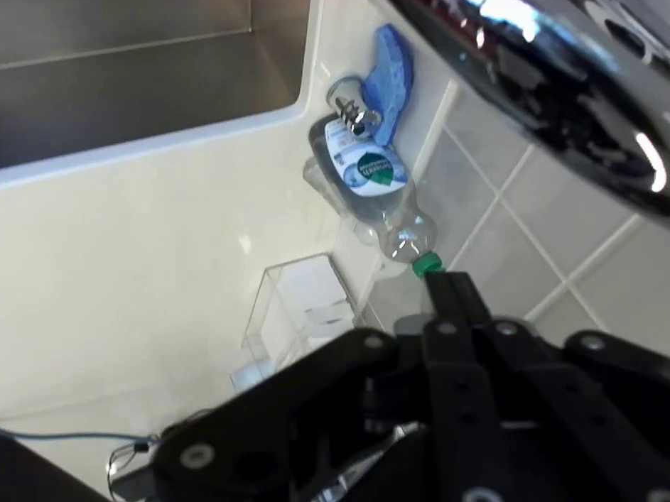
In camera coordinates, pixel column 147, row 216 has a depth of 61.8 cm.
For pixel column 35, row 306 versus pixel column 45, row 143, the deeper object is pixel column 35, row 306.
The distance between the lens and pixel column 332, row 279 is 89.2 cm.
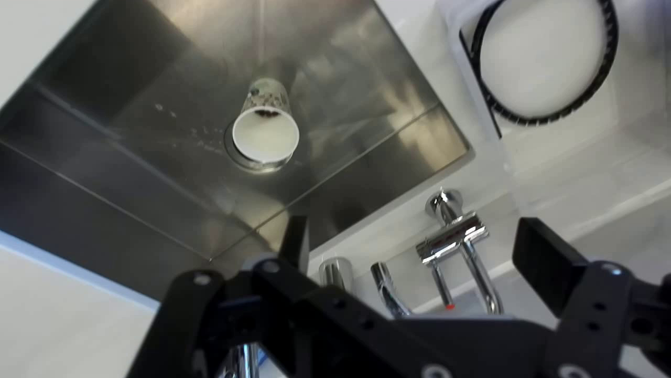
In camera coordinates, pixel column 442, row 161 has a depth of 74.4 cm.
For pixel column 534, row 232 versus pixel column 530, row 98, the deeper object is pixel column 530, row 98.
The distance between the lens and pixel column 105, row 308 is 62.6 cm.
